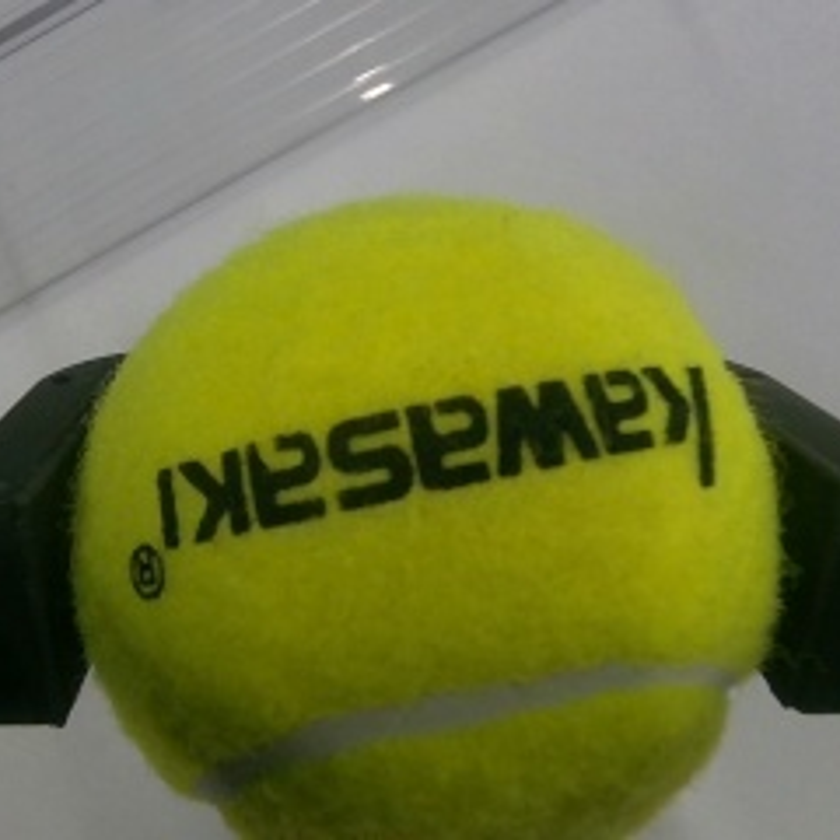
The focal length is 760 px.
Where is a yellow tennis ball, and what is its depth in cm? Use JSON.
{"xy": [428, 551], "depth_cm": 5.8}
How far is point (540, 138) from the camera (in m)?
0.20
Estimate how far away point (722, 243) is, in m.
0.18
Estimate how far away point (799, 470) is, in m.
0.08
